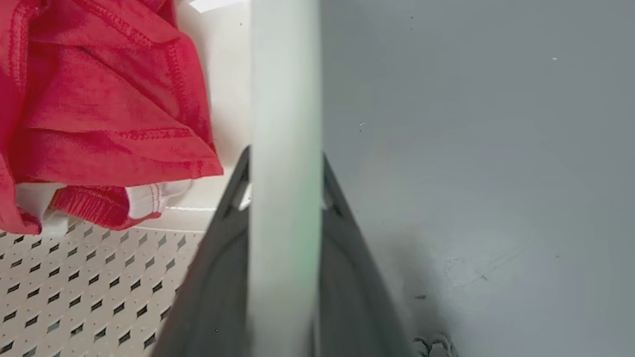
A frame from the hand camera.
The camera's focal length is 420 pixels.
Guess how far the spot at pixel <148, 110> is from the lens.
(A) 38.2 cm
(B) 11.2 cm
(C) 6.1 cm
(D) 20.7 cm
D
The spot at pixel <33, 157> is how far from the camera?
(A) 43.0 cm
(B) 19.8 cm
B
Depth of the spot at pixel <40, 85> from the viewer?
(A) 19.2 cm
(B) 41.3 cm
A
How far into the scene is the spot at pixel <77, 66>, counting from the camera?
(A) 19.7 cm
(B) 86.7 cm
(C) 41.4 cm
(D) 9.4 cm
A
